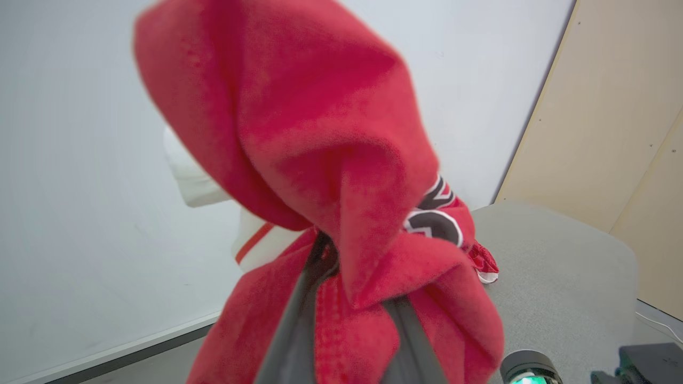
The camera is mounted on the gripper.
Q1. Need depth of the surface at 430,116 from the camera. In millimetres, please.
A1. 950mm.

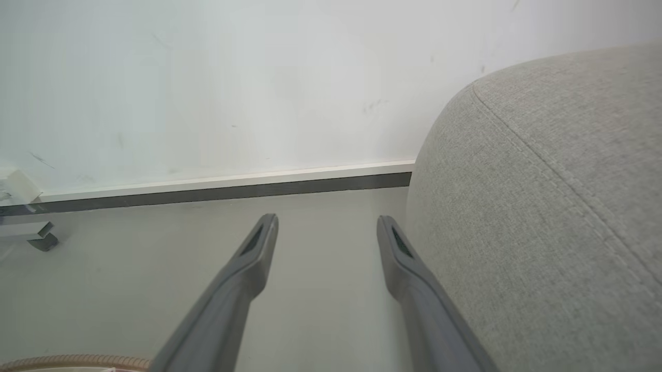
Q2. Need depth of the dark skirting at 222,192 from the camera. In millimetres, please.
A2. 655mm.

